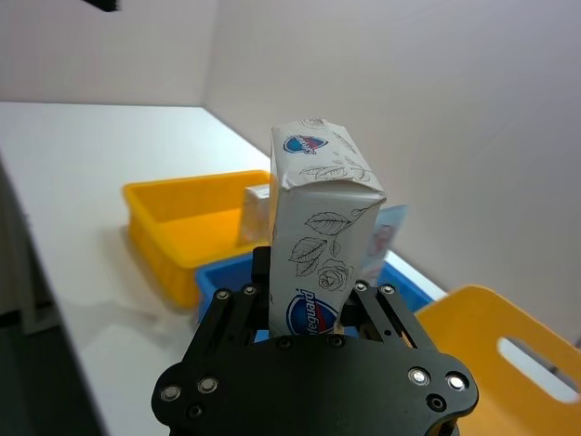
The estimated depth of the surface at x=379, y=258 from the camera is thirty-nine centimetres.
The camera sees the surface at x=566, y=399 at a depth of forty-four centimetres.
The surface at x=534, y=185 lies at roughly forty-five centimetres from the camera.
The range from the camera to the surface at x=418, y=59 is fifty-four centimetres.
